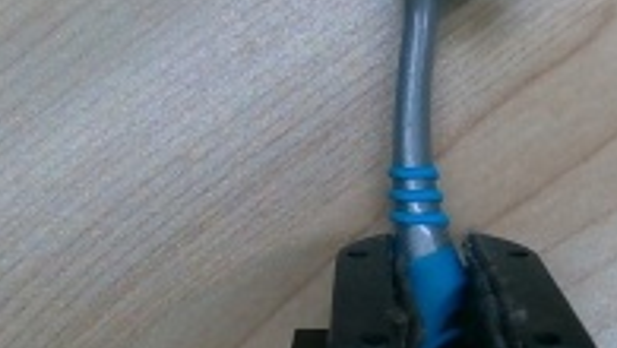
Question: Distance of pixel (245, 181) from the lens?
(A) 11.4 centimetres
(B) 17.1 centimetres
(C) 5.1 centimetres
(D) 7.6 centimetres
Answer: A

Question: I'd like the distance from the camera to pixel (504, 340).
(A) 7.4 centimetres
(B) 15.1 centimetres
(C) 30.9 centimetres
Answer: A

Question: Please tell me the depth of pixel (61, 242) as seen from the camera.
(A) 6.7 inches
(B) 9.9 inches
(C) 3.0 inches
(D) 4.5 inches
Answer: D

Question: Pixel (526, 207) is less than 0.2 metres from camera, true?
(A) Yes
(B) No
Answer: A

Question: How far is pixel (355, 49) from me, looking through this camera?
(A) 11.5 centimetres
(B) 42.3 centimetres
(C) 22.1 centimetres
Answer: A

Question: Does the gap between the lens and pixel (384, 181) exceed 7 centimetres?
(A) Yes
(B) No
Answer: A

